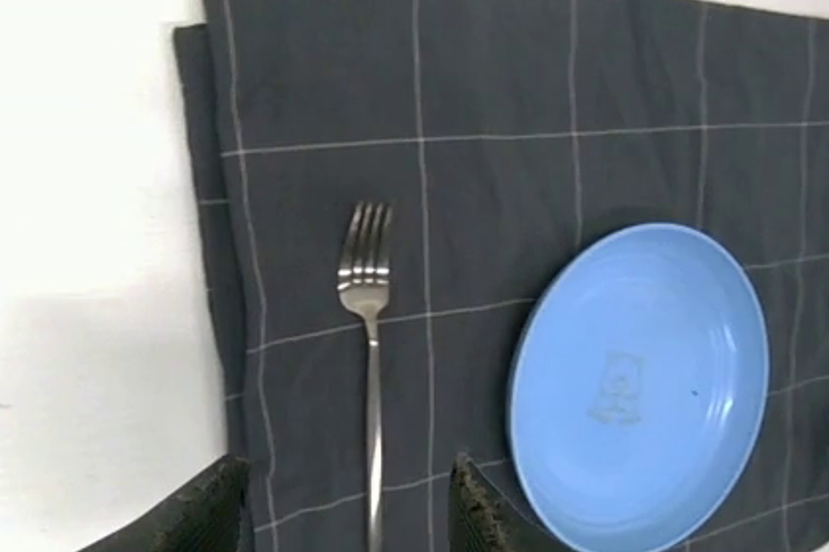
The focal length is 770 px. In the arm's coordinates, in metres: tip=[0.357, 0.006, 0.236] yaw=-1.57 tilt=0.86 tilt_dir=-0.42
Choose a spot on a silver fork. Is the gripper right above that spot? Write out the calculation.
Silver fork: pixel (364, 258)
Going straight down, the gripper lands at: (148, 365)
Offset right in the picture ≈ 0.104 m
Offset up in the picture ≈ 0.050 m
Picture right, in the arm's axes = (cos(yaw), sin(yaw)) = (cos(-1.57), sin(-1.57)) = (0.001, -1.000)
Picture up, in the arm's axes = (-sin(yaw), cos(yaw)) = (1.000, 0.001)
Move = offset right × picture right + offset up × picture up = 0.104 × (0.001, -1.000) + 0.050 × (1.000, 0.001) = (0.050, -0.104) m
Goal = tip + move = (0.357, 0.006) + (0.050, -0.104) = (0.407, -0.098) m
Length of the move = √(0.050² + (-0.104)²) = 0.115 m
Lined up (within 0.02 m)? 0.115 ≥ 0.02, so no
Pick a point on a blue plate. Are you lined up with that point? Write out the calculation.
Blue plate: pixel (639, 380)
Going straight down, the gripper lands at: (148, 365)
Offset right in the picture ≈ 0.294 m
Offset up in the picture ≈ -0.019 m
Picture right, in the arm's axes = (cos(yaw), sin(yaw)) = (cos(-1.57), sin(-1.57)) = (0.001, -1.000)
Picture up, in the arm's axes = (-sin(yaw), cos(yaw)) = (1.000, 0.001)
Move = offset right × picture right + offset up × picture up = 0.294 × (0.001, -1.000) + (-0.019) × (1.000, 0.001) = (-0.019, -0.294) m
Goal = tip + move = (0.357, 0.006) + (-0.019, -0.294) = (0.338, -0.288) m
Length of the move = √((-0.019)² + (-0.294)²) = 0.295 m
Lined up (within 0.02 m)? 0.295 ≥ 0.02, so no
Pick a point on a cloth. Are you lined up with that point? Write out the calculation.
Cloth: pixel (525, 120)
Going straight down, the gripper lands at: (148, 365)
Offset right in the picture ≈ 0.197 m
Offset up in the picture ≈ 0.125 m
Picture right, in the arm's axes = (cos(yaw), sin(yaw)) = (cos(-1.57), sin(-1.57)) = (0.001, -1.000)
Picture up, in the arm's axes = (-sin(yaw), cos(yaw)) = (1.000, 0.001)
Move = offset right × picture right + offset up × picture up = 0.197 × (0.001, -1.000) + 0.125 × (1.000, 0.001) = (0.125, -0.197) m
Goal = tip + move = (0.357, 0.006) + (0.125, -0.197) = (0.482, -0.191) m
Length of the move = √(0.125² + (-0.197)²) = 0.233 m
Lined up (within 0.02 m)? 0.233 ≥ 0.02, so no
